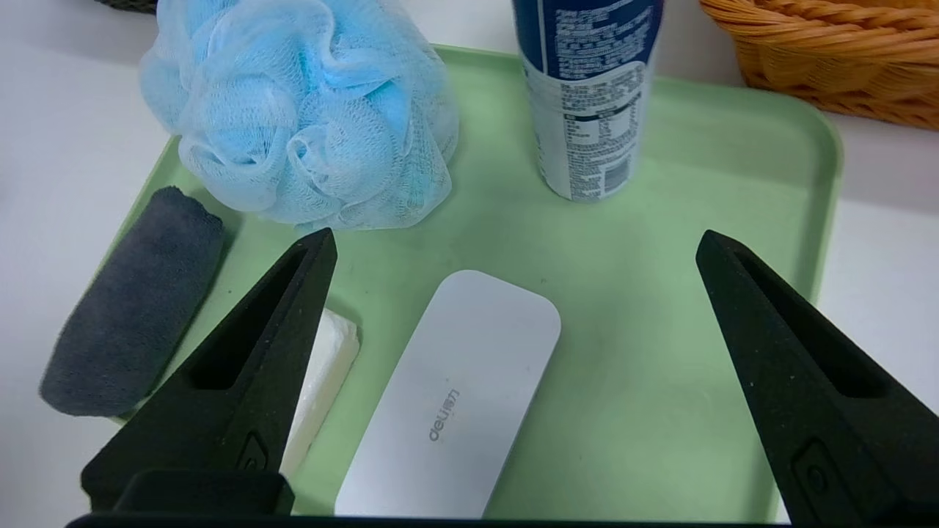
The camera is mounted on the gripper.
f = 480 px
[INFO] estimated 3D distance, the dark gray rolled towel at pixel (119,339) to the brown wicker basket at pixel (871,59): 340 millimetres
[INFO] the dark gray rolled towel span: 119 millimetres
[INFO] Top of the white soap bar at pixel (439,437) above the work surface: 29 millimetres
